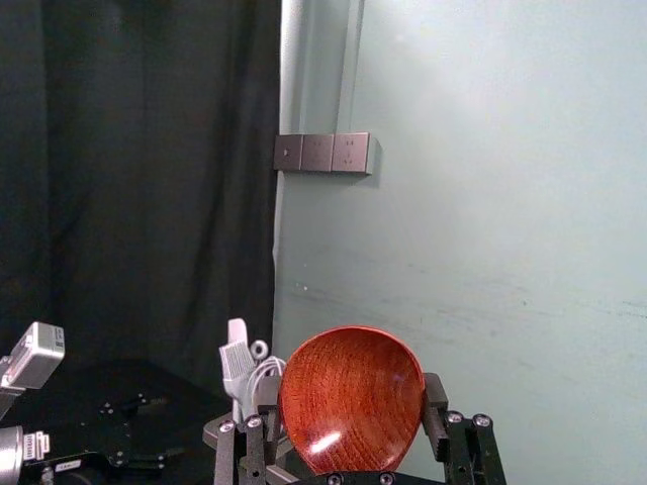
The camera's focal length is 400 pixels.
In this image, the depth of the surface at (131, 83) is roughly 0.793 meters.
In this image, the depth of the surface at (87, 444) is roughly 0.409 meters.
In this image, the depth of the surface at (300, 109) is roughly 0.995 meters.
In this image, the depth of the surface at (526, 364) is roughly 0.741 meters.
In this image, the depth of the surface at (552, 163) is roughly 0.706 meters.
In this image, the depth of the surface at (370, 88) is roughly 0.893 meters.
